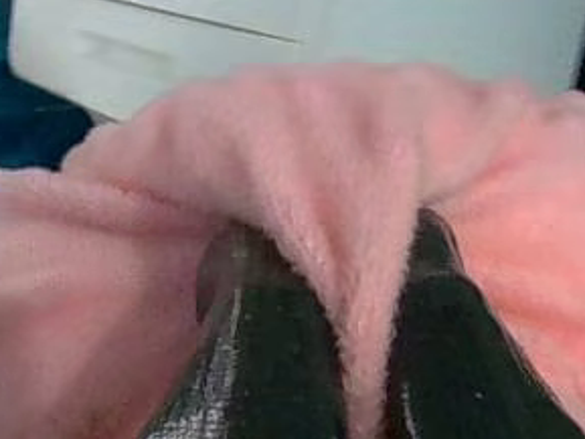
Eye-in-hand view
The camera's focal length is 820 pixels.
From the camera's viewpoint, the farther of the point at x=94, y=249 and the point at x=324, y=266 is the point at x=94, y=249.
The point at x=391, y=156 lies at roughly 9 cm from the camera.
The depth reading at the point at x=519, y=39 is 65 cm.
